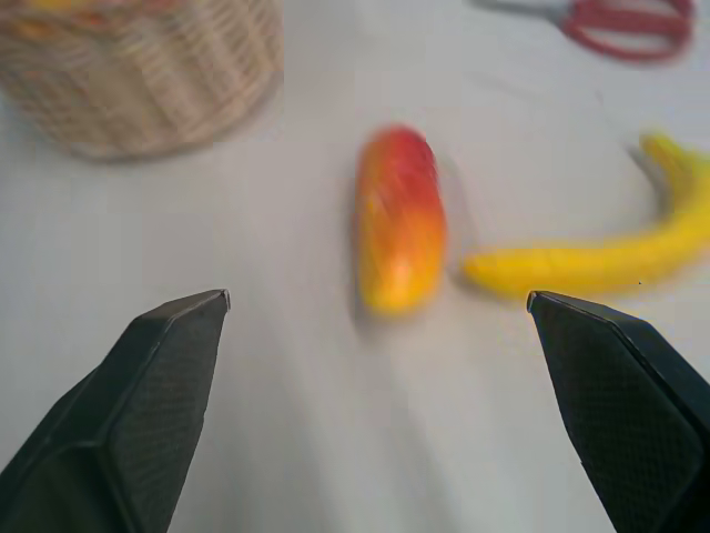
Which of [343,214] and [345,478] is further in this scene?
[343,214]

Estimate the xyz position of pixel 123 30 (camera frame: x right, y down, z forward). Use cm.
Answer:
(-11.8, -12.3, 22.6)

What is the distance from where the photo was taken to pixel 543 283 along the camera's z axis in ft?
0.732

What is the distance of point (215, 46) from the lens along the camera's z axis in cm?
25.9

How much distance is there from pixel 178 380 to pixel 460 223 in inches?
8.38

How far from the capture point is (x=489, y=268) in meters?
0.227

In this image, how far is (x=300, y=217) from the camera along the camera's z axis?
27.4 centimetres

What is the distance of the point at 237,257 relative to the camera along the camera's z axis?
26.3cm

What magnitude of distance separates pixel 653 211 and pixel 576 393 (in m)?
0.223

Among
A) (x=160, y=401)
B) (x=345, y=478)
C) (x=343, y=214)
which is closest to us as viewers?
(x=160, y=401)

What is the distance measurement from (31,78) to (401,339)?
249 mm

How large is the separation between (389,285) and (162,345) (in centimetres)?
14.6

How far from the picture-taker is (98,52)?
231 mm

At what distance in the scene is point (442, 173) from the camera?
28.2 centimetres

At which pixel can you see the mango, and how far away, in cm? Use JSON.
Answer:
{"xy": [398, 217], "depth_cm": 21.5}

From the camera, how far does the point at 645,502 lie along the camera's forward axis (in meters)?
0.064

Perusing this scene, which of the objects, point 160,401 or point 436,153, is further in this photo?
point 436,153

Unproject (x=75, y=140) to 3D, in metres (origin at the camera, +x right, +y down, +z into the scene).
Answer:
(-0.180, -0.083, 0.285)
